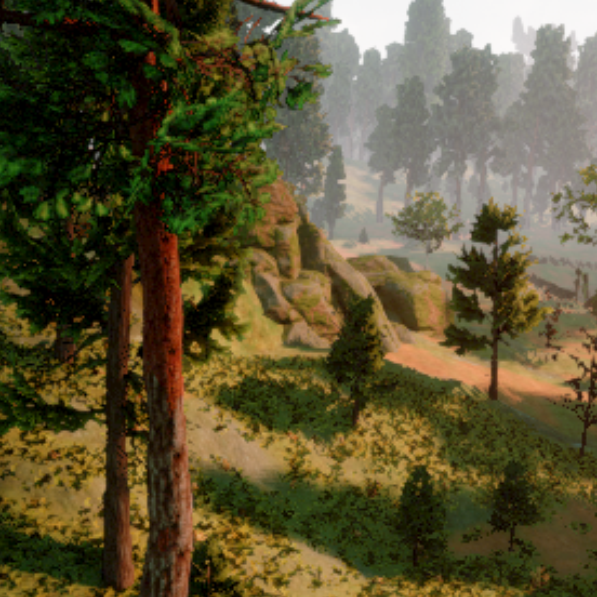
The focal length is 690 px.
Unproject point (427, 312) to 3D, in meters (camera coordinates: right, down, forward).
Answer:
(10.40, 1.09, 54.41)

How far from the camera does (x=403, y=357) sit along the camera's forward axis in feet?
156

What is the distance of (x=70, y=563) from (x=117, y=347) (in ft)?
19.9

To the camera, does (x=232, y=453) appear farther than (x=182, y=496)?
Yes

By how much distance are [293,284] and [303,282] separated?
2.99 ft

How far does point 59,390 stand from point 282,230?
21513mm

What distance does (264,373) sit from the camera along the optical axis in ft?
116

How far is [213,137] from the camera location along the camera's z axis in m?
8.90

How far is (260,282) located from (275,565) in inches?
973

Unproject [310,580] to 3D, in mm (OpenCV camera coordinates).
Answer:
(438, 8389, 20881)

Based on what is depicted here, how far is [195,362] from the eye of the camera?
18115 millimetres

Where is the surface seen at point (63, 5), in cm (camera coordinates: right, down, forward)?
(-259, -328, 784)

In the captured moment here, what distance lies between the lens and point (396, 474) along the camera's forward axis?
29.9 m

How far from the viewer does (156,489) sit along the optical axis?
11.5 meters

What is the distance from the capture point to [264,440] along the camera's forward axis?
28988 millimetres

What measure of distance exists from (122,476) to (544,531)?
761 inches

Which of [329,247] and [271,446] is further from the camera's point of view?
[329,247]

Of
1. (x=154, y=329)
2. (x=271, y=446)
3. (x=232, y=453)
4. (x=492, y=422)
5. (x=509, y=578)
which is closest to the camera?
(x=154, y=329)

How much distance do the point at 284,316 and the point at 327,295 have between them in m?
4.14

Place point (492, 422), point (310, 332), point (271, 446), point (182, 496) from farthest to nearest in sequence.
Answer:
1. point (310, 332)
2. point (492, 422)
3. point (271, 446)
4. point (182, 496)

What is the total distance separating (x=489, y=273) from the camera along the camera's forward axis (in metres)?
40.3

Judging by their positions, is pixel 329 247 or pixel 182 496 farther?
pixel 329 247

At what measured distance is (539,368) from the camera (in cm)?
5148
